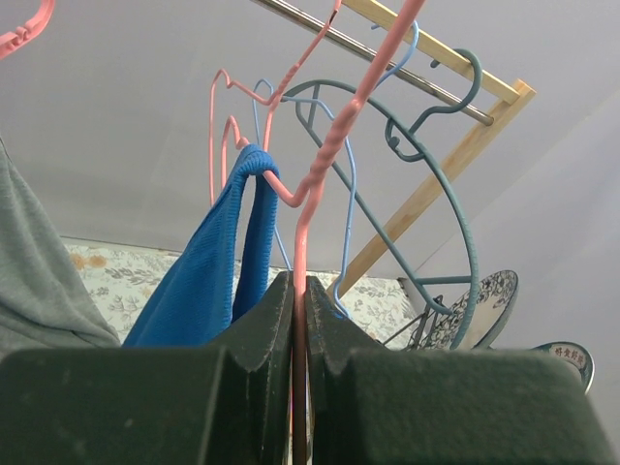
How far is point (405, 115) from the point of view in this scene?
0.725 m

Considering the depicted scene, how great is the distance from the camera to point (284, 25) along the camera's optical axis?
21.70 inches

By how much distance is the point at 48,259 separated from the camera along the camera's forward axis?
1.460ft

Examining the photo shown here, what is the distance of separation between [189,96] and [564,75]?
0.723 meters

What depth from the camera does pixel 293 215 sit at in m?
0.838

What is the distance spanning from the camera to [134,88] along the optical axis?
0.559 metres

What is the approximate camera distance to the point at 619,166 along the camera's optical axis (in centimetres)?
78.7

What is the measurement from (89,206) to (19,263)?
0.294 meters

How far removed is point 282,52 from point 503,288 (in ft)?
1.598

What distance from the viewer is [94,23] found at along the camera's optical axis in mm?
485

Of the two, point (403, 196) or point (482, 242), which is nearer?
point (403, 196)

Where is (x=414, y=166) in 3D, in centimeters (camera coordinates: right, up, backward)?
(24.5, 15.3, -83.1)

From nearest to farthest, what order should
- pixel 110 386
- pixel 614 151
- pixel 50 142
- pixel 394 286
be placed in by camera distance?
1. pixel 110 386
2. pixel 50 142
3. pixel 614 151
4. pixel 394 286

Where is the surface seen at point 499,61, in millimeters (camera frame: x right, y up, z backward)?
(360, 319, -685)

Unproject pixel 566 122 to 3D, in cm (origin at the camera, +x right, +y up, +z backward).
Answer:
(60.1, 25.9, -85.4)

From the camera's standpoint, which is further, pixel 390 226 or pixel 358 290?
pixel 358 290

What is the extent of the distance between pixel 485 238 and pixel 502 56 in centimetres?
49.0

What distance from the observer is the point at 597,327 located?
779 millimetres

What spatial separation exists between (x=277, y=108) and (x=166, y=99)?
0.179 m

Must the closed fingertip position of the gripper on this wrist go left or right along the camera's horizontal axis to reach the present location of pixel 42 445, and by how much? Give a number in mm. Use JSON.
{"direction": "left", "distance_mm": 19}

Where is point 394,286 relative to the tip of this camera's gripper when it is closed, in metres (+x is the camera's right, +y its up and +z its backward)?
(0.280, -0.133, -0.994)

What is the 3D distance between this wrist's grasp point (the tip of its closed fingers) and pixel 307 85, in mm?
411

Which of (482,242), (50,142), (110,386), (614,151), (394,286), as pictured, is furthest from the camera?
(394,286)

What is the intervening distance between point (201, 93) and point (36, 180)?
31.0 cm

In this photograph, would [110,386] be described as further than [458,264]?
No

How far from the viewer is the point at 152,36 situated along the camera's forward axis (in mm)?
515

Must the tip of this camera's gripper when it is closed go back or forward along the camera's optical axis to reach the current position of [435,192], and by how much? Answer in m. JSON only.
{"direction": "forward", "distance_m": 0.310}
